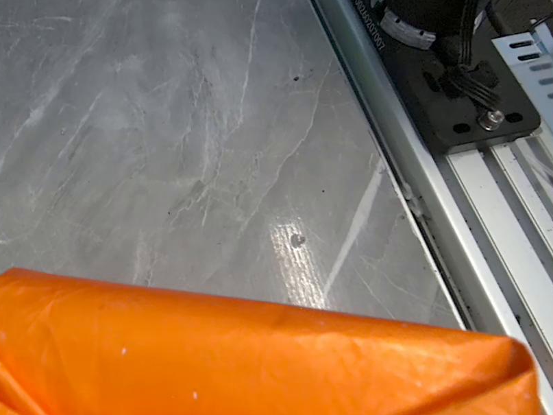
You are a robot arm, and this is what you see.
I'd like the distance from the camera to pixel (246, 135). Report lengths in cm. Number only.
29.7

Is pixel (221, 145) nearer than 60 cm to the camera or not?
Yes

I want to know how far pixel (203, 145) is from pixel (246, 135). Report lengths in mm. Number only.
28

